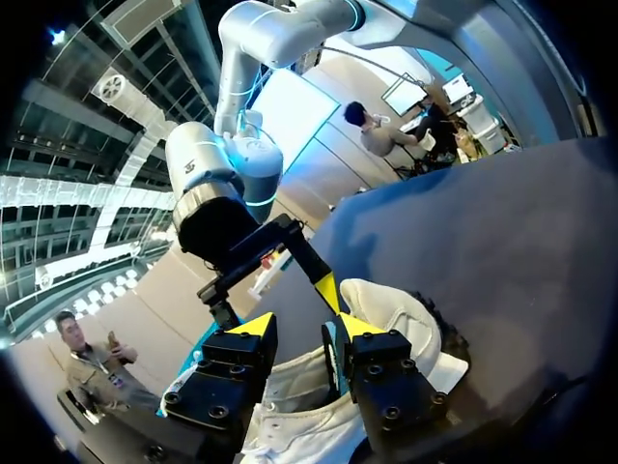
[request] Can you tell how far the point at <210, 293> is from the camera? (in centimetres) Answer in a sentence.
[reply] It's about 19.2 cm away.
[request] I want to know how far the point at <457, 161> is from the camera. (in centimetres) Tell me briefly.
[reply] 159.1 cm or so.
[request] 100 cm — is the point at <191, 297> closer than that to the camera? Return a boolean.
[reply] False
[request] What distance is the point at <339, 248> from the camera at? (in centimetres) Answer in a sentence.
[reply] I'd estimate 56.4 cm.
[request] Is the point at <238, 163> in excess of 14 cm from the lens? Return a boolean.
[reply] True
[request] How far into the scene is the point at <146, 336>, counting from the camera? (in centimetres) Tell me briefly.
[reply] Maybe 154.0 cm.
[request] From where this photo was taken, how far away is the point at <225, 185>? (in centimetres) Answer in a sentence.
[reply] It's 16.6 cm away.
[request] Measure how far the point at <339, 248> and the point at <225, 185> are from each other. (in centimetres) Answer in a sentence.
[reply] I get 43.7 cm.
